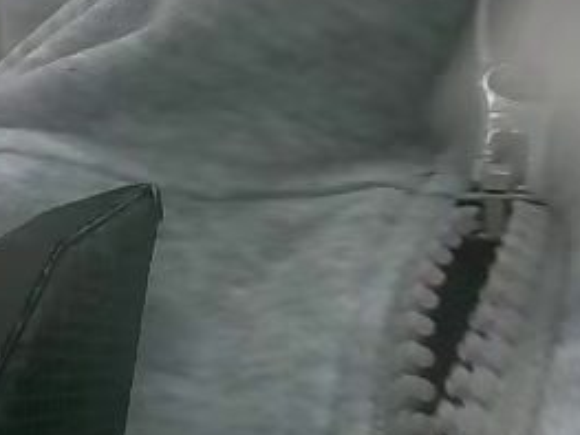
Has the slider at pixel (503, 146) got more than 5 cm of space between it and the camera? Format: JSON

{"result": true}

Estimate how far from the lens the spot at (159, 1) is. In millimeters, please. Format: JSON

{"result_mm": 111}

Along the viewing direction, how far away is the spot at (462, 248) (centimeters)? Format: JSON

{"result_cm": 9.8}

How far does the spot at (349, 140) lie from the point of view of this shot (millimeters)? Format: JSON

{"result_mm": 112}

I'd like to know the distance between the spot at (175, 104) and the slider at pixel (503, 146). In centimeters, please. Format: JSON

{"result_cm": 4.1}

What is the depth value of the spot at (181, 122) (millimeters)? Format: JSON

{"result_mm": 111}

